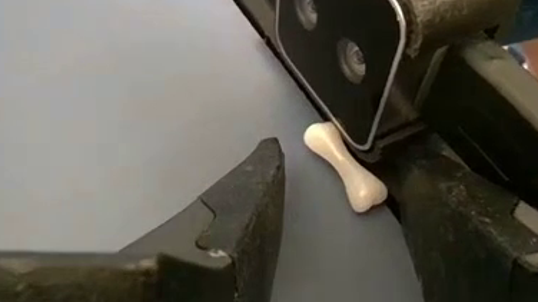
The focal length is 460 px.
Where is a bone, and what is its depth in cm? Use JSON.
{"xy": [367, 189], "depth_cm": 10.3}
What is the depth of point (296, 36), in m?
0.11
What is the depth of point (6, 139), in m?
0.12
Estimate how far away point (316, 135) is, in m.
0.11
